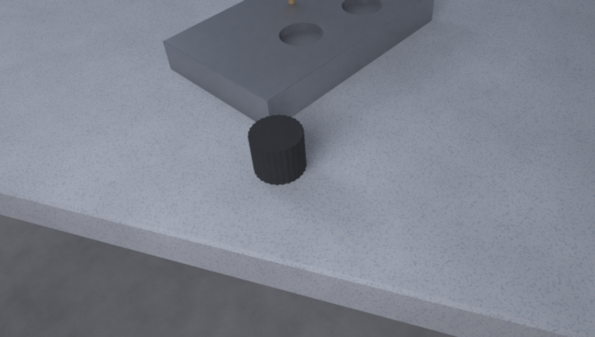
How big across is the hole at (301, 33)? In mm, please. 33 millimeters
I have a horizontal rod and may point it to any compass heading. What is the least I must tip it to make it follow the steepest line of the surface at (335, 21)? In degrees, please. 0°
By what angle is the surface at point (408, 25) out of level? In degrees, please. 90°
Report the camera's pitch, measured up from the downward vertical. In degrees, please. 45°
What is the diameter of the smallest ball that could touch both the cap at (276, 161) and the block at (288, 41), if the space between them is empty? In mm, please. 17 millimeters
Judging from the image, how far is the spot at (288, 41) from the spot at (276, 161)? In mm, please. 130 millimeters
